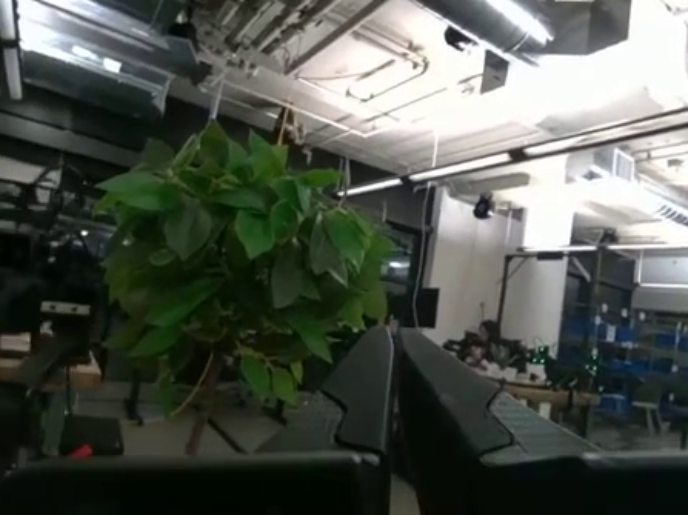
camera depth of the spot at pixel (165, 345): 0.32 m.
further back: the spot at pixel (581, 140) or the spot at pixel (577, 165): The spot at pixel (577, 165).
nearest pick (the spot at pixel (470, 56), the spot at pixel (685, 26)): The spot at pixel (685, 26).
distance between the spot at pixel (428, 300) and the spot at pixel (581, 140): 2.23 m.
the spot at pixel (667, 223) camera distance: 4.93 m.
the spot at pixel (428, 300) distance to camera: 5.17 m.
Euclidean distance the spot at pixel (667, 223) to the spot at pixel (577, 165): 1.40 m.
